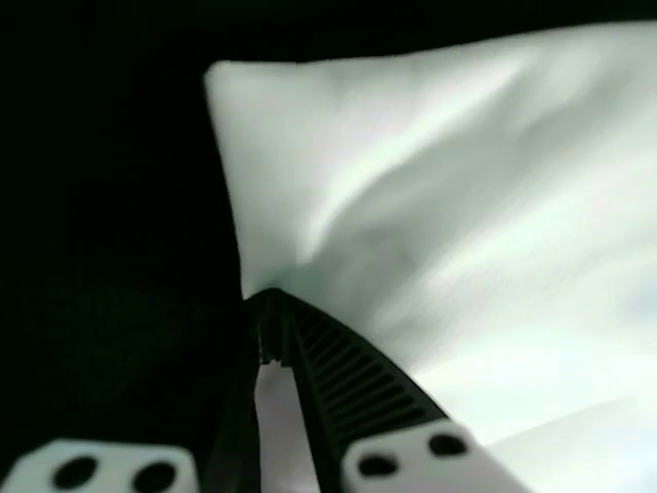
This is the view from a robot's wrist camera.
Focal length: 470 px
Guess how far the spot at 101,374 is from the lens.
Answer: roughly 0.144 meters
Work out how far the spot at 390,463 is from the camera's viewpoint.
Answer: roughly 0.083 meters
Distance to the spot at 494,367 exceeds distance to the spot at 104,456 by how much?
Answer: roughly 0.094 meters
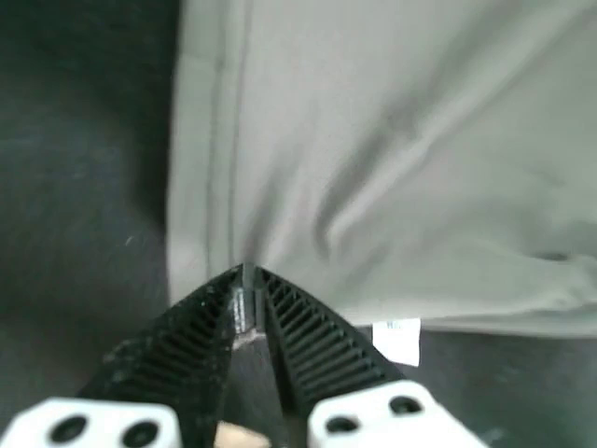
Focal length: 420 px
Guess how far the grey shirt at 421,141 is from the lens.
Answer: roughly 0.166 meters
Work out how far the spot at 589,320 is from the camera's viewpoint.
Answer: roughly 0.169 meters
